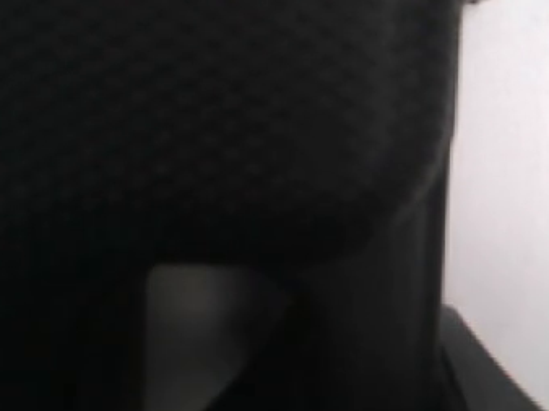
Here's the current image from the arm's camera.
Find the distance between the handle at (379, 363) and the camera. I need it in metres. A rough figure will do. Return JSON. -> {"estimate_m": 0.09}
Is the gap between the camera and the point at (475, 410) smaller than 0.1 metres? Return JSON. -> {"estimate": true}
